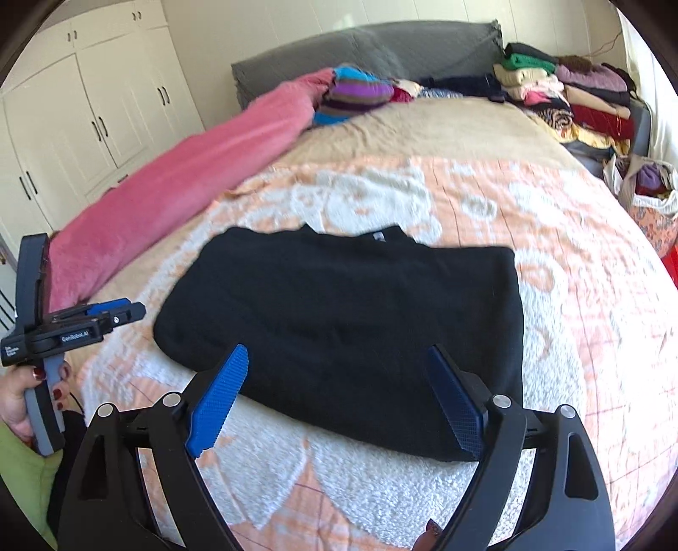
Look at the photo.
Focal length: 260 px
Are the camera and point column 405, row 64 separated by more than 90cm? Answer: yes
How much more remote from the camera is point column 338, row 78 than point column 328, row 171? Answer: 27.5cm
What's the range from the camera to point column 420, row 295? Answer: 23.8cm
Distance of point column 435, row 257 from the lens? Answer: 27.6cm
